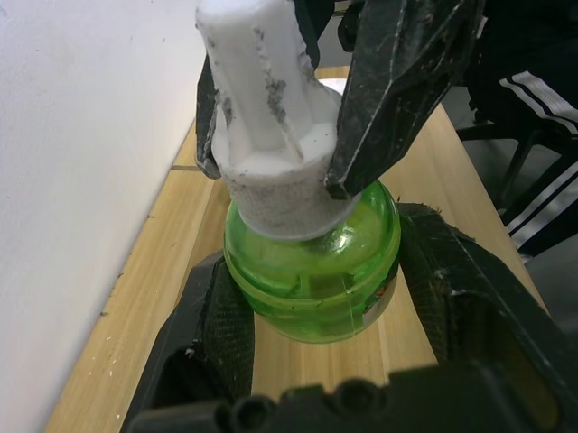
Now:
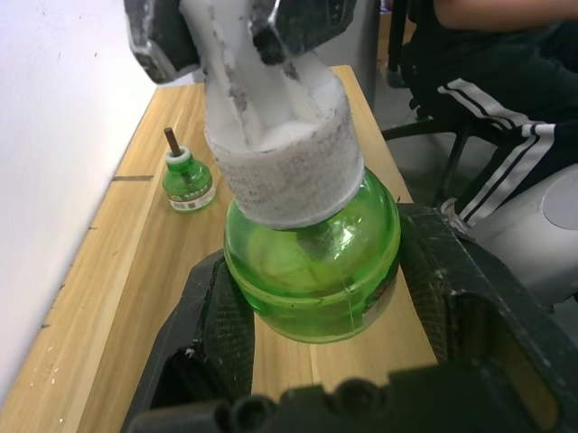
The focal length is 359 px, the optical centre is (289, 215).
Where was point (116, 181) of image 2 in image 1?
[175, 170]
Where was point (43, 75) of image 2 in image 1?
[114, 59]
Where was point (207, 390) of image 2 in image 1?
on the gripper
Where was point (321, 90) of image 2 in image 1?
moved
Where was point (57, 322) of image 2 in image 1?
[115, 311]
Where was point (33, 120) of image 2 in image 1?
[103, 104]
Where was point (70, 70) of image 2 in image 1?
[139, 56]
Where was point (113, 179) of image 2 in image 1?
[172, 167]
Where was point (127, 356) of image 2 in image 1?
hidden
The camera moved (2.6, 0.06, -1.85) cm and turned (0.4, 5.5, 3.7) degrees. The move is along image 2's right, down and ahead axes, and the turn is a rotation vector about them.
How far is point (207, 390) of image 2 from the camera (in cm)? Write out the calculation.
Same point in image 1: it moves with the camera, so can't triangulate
Depth by eye ≈ 6.8 cm
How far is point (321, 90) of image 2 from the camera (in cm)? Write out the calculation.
Same point in image 1: it moved, so can't triangulate
Depth by eye ≈ 5.9 cm
